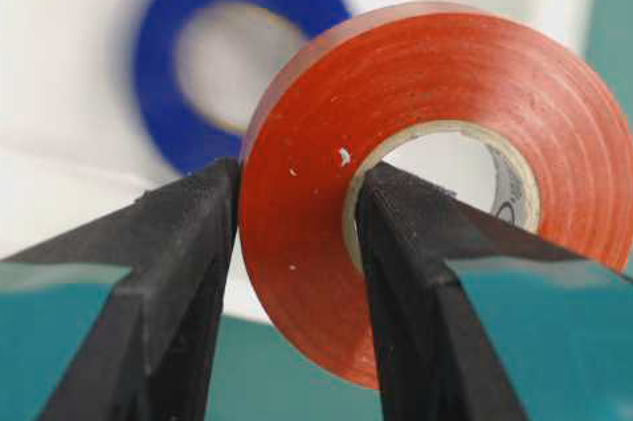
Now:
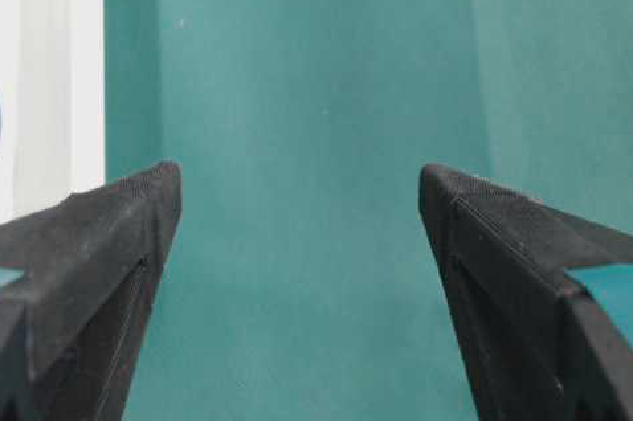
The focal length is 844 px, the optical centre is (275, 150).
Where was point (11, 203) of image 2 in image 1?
hidden
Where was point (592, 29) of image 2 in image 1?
out of view
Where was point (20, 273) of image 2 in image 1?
on the gripper
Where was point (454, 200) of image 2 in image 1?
on the gripper
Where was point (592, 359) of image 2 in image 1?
on the gripper
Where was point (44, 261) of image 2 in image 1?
on the gripper
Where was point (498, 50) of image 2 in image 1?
out of view
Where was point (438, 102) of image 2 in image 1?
out of view
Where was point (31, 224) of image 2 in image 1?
on the gripper
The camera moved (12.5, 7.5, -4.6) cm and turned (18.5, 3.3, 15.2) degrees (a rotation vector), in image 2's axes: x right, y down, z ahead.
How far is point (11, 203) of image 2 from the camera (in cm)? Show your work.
In image 1: hidden, so can't triangulate
Estimated depth ~ 29.5 cm
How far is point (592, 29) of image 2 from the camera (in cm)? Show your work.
In image 1: out of view, so can't triangulate
Estimated depth ~ 31.1 cm
